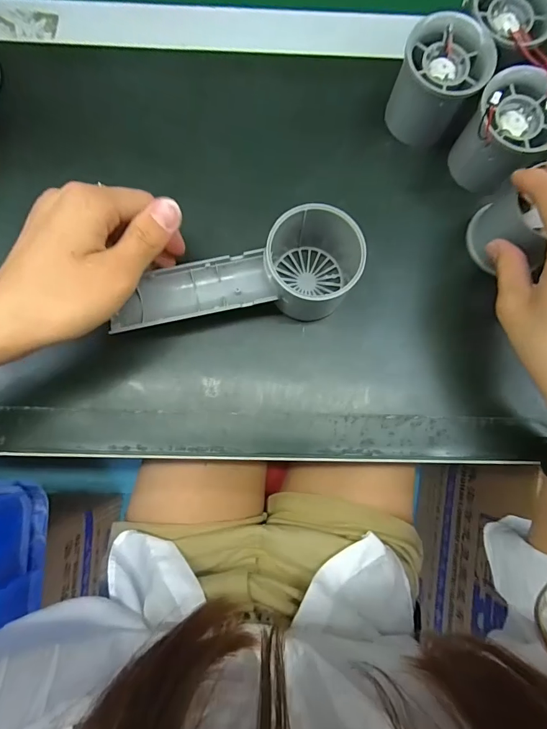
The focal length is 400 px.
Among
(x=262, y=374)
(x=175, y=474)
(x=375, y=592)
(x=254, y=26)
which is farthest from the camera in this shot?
(x=175, y=474)

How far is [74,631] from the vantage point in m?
0.27

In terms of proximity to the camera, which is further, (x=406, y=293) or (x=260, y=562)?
(x=260, y=562)

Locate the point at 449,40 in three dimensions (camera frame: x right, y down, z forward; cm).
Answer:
(11.2, -20.6, 25.9)

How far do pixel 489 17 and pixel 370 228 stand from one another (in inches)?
5.92

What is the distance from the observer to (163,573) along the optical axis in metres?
0.35

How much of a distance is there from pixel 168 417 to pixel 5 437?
107 millimetres

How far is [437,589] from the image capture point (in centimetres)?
80.8

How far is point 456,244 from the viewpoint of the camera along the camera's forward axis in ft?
0.94

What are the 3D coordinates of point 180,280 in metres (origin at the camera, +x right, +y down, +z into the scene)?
(-0.059, -0.052, 0.252)

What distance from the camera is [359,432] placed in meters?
0.26

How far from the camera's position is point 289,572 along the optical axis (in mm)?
386

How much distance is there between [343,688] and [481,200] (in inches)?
12.79

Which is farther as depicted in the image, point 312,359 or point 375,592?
point 375,592

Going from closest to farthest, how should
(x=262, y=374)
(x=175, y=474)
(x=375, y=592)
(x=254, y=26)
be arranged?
1. (x=262, y=374)
2. (x=254, y=26)
3. (x=375, y=592)
4. (x=175, y=474)

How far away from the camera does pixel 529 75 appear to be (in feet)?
0.81

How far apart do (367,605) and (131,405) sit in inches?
11.55

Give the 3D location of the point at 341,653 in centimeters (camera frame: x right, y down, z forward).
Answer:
(5.4, 23.0, 30.9)

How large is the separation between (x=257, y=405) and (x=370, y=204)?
16.4cm

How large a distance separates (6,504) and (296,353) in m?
0.45

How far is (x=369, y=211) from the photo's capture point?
0.29 meters

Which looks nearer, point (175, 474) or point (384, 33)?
point (384, 33)

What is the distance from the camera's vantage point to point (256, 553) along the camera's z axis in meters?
0.39
